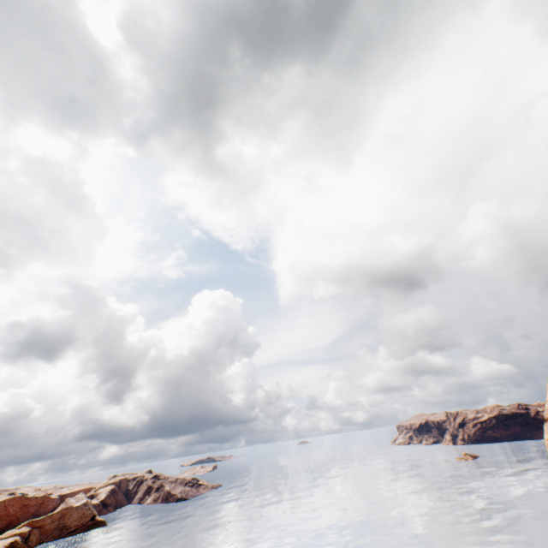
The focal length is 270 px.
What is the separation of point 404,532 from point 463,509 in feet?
55.7

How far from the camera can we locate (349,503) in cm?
7244

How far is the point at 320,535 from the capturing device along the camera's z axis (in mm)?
54531

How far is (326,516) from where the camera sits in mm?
64688

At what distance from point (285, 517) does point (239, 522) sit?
12082 millimetres

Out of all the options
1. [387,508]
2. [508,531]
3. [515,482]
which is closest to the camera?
[508,531]

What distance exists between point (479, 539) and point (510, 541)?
4099 mm

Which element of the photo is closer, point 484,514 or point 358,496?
point 484,514

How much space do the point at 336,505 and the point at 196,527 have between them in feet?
121

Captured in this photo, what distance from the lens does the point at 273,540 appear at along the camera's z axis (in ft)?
182

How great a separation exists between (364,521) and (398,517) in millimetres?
7178

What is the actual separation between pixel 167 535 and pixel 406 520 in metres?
57.0

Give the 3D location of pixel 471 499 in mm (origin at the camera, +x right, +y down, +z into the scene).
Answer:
(44479, 50847, 61750)

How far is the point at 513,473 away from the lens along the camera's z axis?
7656 cm

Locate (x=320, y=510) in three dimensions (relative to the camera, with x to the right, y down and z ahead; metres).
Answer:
(11.86, 60.16, 69.62)

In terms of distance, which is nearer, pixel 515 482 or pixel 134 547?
pixel 134 547

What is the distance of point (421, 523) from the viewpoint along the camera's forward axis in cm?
5300

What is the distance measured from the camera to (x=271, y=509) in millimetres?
77562

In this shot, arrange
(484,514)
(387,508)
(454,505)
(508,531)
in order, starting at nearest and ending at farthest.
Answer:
(508,531), (484,514), (454,505), (387,508)

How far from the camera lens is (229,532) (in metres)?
64.1

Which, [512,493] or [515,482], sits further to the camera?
[515,482]

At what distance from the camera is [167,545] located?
61.4 m

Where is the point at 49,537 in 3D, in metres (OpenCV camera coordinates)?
(-64.04, 75.01, 78.06)
